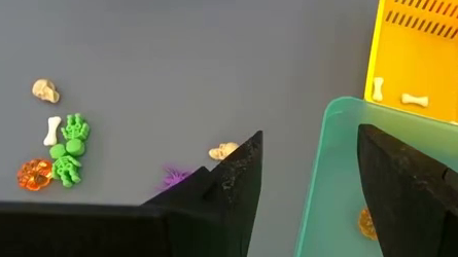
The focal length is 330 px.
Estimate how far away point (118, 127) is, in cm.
28.1
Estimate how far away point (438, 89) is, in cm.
32.3
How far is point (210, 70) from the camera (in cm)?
31.8
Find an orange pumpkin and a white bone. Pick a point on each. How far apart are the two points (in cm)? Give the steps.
Orange pumpkin: pixel (34, 174), depth ~ 24.9 cm
White bone: pixel (55, 120), depth ~ 27.4 cm
Gap in the image plane ~ 3.8 cm
Depth gap = 27.4 - 24.9 = 2.5 cm
Straight-line distance = sqrt(gap in the image plane**2 + depth gap**2) = sqrt(3.8**2 + 2.5**2) = 4.5 cm
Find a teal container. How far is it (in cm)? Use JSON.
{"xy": [333, 245], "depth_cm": 24.7}
